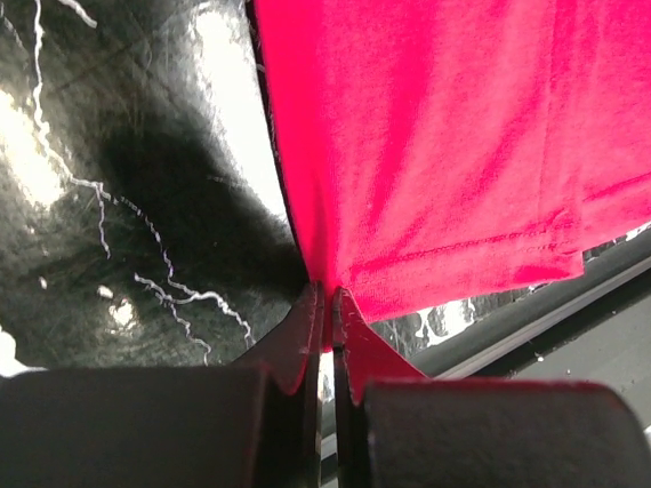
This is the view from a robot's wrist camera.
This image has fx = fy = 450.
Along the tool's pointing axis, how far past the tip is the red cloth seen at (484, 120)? ~4.6 cm
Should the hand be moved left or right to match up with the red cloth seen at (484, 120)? Right
